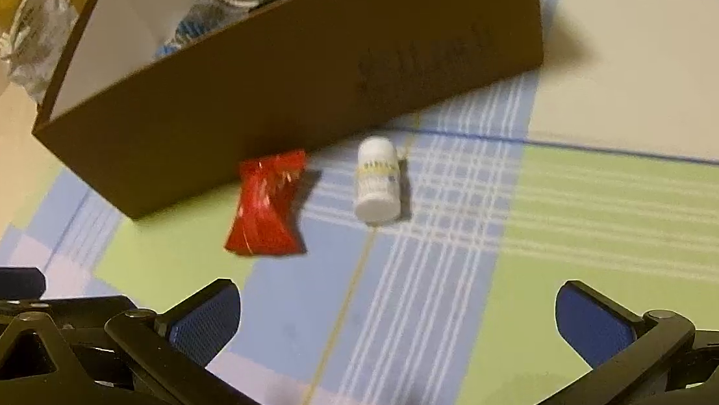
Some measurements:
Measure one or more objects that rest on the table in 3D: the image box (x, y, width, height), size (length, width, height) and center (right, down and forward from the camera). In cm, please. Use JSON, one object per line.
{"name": "white bottle", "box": [354, 137, 47, 89], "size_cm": [5.0, 2.5, 2.3], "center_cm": [1.4, -1.3, 29.2]}
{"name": "red snack packet", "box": [225, 150, 81, 106], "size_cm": [6.5, 4.9, 2.7], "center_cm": [-6.0, 0.1, 31.1]}

